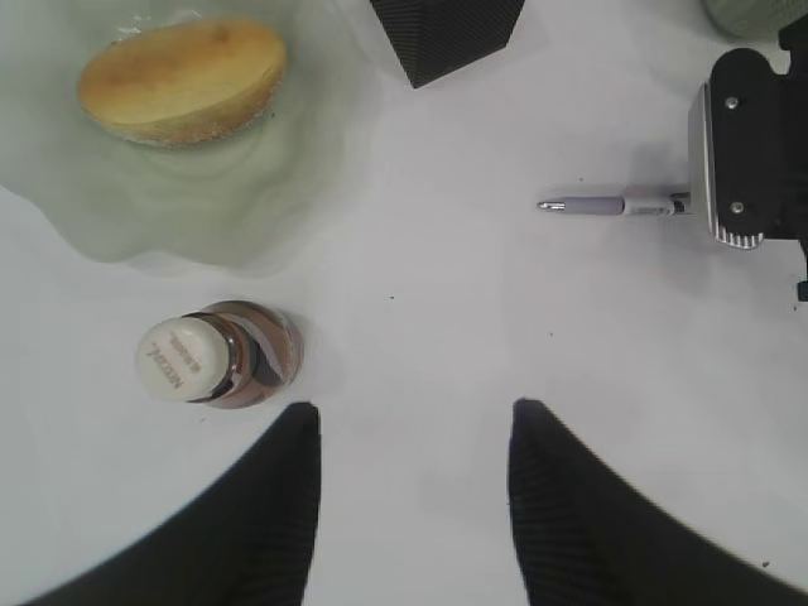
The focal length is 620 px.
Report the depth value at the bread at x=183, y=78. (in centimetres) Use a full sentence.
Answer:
The distance from the camera to the bread at x=183, y=78 is 34.6 centimetres.
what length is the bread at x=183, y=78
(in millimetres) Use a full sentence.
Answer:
The physical length of the bread at x=183, y=78 comes to roughly 113 millimetres.
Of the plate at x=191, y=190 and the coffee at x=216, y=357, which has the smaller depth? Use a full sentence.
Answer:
Measured from the camera, the closer of the plate at x=191, y=190 and the coffee at x=216, y=357 is the coffee.
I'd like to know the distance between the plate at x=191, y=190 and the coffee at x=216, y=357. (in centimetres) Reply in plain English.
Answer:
Straight-line distance, the plate at x=191, y=190 to the coffee at x=216, y=357: 19.0 centimetres.
